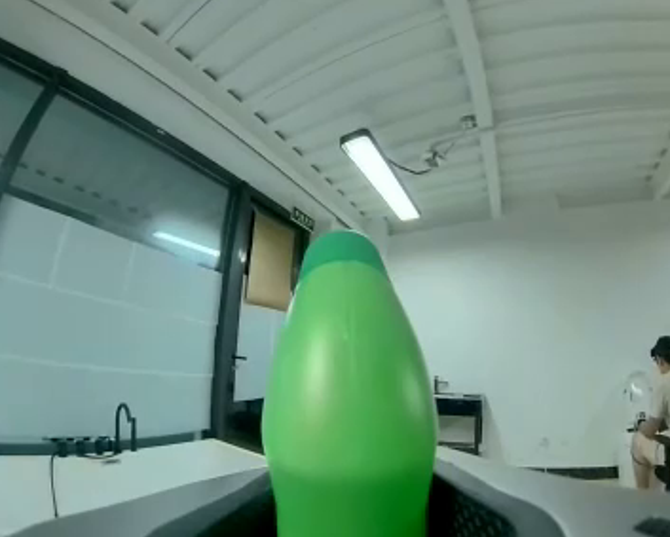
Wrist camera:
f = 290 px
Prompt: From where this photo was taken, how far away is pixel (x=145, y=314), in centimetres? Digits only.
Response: 155.9

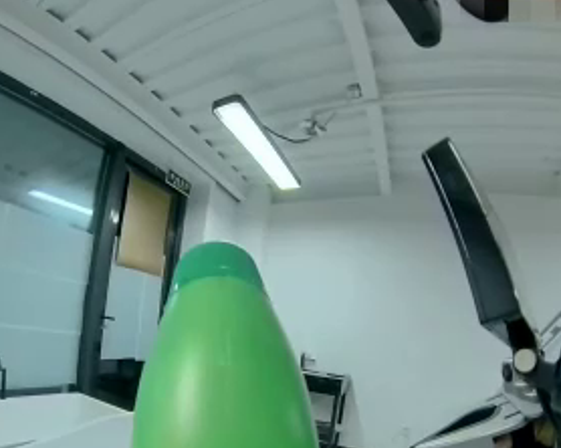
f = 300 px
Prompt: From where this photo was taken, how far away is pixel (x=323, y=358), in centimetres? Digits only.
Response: 276.6

